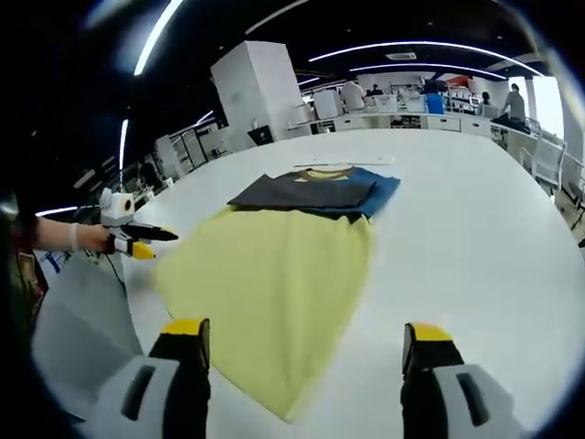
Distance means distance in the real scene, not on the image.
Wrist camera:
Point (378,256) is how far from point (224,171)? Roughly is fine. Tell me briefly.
Point (224,171) and point (378,256) sit about 93 cm from each other.
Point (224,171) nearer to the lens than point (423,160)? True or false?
False
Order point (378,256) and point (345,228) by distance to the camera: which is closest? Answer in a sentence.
Comparing point (378,256) with point (345,228), the nearer to the camera is point (378,256).
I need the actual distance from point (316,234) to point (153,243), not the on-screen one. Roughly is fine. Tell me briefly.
The distance of point (316,234) from point (153,243) is about 47 cm.
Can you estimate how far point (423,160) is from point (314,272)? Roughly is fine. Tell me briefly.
The Euclidean distance from point (314,272) to point (423,160) measures 41 cm.
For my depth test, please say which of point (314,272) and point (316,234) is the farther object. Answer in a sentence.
Ranking point (314,272) and point (316,234) by depth, the farther comes out as point (316,234).
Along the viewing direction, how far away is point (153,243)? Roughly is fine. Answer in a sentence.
From the viewpoint of this photo, point (153,243) is 42 cm away.
